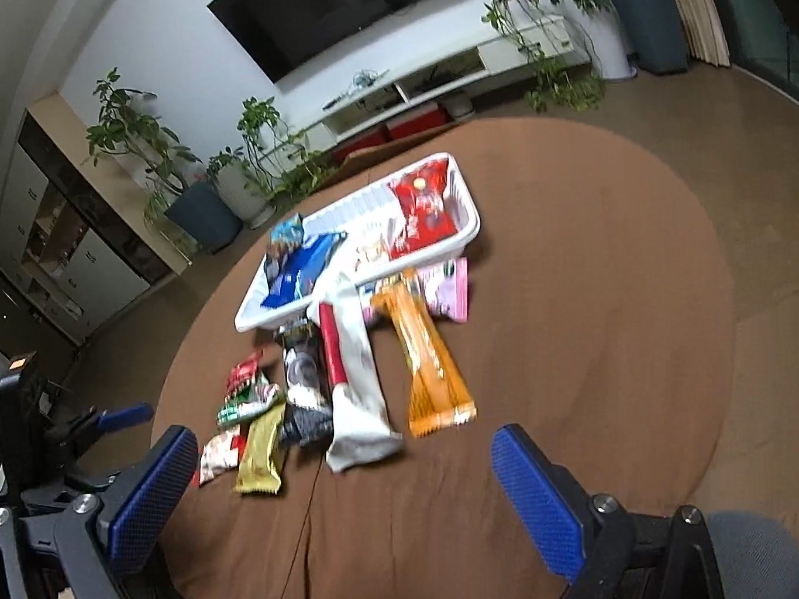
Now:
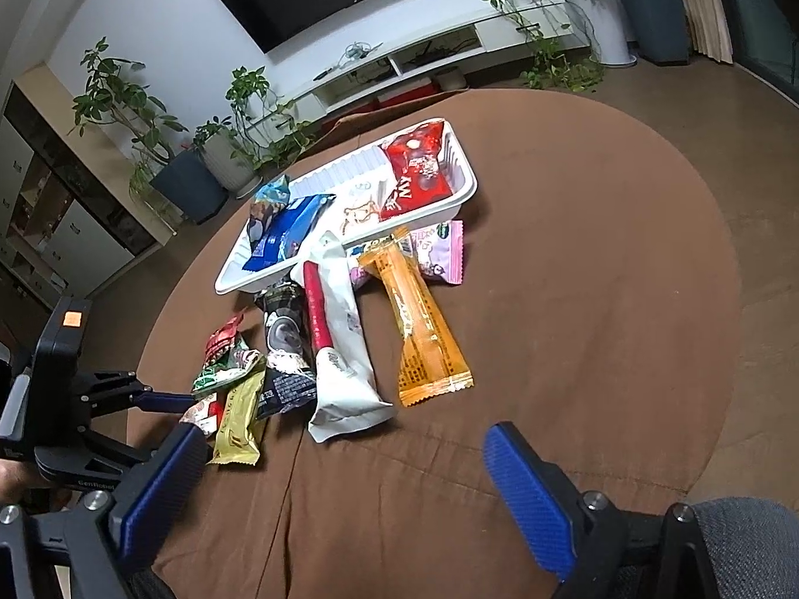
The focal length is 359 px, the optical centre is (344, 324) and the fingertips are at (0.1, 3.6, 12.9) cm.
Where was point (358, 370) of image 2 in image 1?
[371, 404]
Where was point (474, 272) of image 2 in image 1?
[479, 308]
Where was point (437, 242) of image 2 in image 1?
[443, 280]
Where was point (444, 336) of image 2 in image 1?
[449, 371]
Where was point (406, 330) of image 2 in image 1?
[415, 366]
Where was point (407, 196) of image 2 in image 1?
[415, 236]
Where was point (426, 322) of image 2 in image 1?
[433, 358]
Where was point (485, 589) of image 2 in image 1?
out of view
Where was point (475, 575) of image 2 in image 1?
[478, 590]
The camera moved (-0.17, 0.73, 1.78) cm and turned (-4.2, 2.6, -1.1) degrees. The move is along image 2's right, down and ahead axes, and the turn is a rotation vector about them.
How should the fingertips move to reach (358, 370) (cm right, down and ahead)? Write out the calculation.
Same point in image 1: (371, 404)
Lens distortion: small
With the camera's turn undone = (371, 404) rotated by (4.2, -2.6, 1.1) degrees = (353, 377)
Disparity in y = 377 - 370 = 7 px, too small to triangulate
Depth by eye ≈ 20.5 cm
Right of the camera = (x - centre x) * depth / focal length = (358 - 344) * 20.5 / 359 = 0.8 cm
Down from the camera = (y - centre y) * depth / focal length = (370 - 324) * 20.5 / 359 = 2.6 cm
Offset = (right, down, depth) - fingertips = (0.8, 2.6, 20.5) - (0.1, 3.6, 12.9) = (0.7, -1.0, 7.6) cm
Would closing now pinch that exact spot? no
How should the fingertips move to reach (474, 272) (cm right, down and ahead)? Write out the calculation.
Same point in image 1: (479, 308)
Lens distortion: small
With the camera's turn undone = (479, 308) rotated by (4.2, -2.6, 1.1) degrees = (462, 284)
Disparity in x = 462 - 474 = -12 px
Pixels from centre = 462 - 344 = 118 px
Depth = (focal length * move right - pixels from centre * move ahead) / disparity = (359 * (-0.17) - 118 * 1.78) / (-12) = (-61.03 - 210.04) / (-12) = -271.07 / (-12) = 22.6 cm
Right of the camera ≈ 8.7 cm
Down from the camera ≈ -3.5 cm
Offset = (right, down, depth) - fingertips = (8.7, -3.5, 22.6) - (0.1, 3.6, 12.9) = (8.6, -7.1, 9.7) cm
Would closing now pinch that exact spot? no
